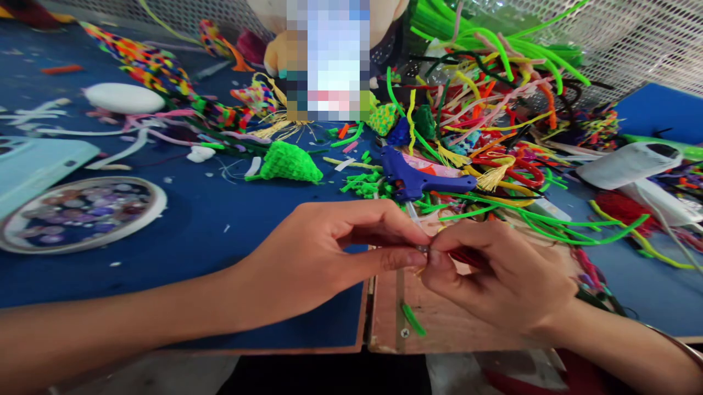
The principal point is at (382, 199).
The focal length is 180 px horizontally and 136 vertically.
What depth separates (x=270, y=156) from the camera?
0.169 meters

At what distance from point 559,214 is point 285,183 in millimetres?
361

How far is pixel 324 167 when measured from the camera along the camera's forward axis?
0.222 meters

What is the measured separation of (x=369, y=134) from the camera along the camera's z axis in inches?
11.28

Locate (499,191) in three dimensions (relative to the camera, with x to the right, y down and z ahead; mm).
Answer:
(180, -16, 269)

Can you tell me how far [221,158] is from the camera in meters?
0.203

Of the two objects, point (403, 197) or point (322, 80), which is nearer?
point (403, 197)

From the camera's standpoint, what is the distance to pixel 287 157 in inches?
6.74

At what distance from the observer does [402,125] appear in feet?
0.866

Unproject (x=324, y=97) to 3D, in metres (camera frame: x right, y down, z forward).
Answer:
(-0.124, -0.292, 0.379)

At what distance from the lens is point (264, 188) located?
0.621 feet

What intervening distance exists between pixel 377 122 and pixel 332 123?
0.075 metres

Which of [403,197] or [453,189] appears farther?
[453,189]

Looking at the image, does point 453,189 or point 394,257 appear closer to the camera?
point 394,257

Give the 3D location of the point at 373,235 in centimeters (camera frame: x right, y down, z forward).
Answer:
(-0.6, 3.2, 11.9)

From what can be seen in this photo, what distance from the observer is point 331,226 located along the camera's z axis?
0.085 m

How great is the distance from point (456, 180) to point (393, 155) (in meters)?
0.086

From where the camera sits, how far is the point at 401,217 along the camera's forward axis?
0.096 m

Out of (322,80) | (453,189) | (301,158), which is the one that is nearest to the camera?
(301,158)

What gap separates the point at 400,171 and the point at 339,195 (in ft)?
0.261

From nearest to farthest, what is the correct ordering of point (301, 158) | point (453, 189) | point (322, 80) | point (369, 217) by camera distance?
point (369, 217), point (301, 158), point (453, 189), point (322, 80)

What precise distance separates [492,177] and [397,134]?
0.530ft

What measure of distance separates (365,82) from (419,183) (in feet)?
0.791
